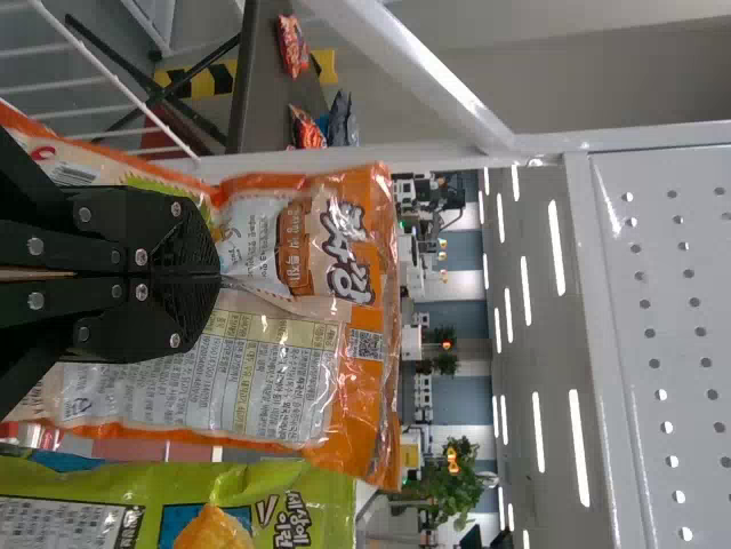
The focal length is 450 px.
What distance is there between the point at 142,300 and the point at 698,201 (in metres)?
0.286

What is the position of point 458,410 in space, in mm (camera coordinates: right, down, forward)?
(1498, 2359, 7663)

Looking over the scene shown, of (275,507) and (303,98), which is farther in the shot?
(303,98)

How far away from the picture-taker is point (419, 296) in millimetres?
7925

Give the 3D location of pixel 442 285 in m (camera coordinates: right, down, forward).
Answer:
(1.270, 0.239, 7.973)

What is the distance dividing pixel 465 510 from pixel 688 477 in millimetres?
7511

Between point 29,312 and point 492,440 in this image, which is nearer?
point 29,312

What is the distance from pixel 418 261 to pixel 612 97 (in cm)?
583.2

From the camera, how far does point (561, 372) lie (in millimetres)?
5241

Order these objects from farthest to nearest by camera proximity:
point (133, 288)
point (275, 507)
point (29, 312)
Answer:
1. point (275, 507)
2. point (133, 288)
3. point (29, 312)

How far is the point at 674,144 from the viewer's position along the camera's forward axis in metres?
0.265

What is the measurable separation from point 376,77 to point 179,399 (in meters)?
1.897

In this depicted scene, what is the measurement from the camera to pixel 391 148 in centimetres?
29.4

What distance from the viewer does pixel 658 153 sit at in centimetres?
26.6

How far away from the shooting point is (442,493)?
6900 millimetres

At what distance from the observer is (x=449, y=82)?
0.226m

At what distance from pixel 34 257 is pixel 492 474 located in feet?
27.282

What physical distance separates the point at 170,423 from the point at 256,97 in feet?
3.698

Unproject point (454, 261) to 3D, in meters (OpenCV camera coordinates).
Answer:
(1.477, -0.186, 7.998)

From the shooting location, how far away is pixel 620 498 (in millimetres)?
220

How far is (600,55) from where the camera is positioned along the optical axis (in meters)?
1.685

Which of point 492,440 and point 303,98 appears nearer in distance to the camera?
point 303,98

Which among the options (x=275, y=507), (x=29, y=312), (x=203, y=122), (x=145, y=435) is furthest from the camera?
(x=203, y=122)
